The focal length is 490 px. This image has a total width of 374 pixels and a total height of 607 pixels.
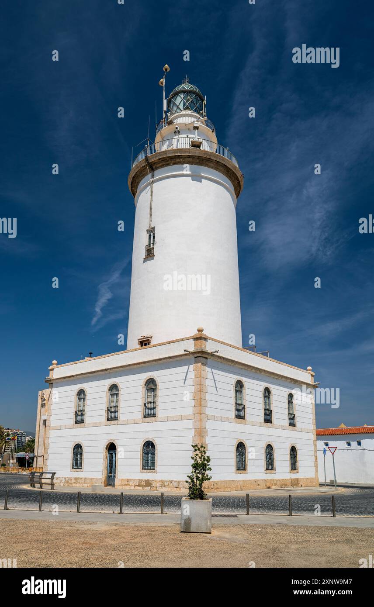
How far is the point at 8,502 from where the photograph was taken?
59.7 feet

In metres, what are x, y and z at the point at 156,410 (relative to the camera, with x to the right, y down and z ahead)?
(-1.57, 5.44, 25.03)

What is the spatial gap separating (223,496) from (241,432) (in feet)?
17.5

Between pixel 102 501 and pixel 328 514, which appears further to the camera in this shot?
pixel 102 501

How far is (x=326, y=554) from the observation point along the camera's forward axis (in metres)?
8.77

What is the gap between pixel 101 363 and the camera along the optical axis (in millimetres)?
29156

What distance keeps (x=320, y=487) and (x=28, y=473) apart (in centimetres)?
2792

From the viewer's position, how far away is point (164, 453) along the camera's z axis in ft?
78.8

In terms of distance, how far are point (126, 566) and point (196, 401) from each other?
1566 centimetres

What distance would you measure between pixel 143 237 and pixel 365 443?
24.2m

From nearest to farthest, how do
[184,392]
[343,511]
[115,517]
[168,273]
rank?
[115,517], [343,511], [184,392], [168,273]

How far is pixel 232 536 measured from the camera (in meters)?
10.5

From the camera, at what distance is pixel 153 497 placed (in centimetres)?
2030

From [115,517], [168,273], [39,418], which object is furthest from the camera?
[39,418]

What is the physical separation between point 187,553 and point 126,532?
2535mm

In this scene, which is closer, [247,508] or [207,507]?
[207,507]

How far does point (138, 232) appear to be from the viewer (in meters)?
32.2

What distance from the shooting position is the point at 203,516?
11070mm

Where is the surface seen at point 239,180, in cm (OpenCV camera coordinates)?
(366, -854, 3416)

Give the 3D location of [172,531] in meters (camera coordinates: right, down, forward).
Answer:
(-0.32, 5.17, 11.14)

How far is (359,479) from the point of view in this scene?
39.3m

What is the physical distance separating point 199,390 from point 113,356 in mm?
7167

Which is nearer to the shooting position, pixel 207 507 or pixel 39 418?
pixel 207 507
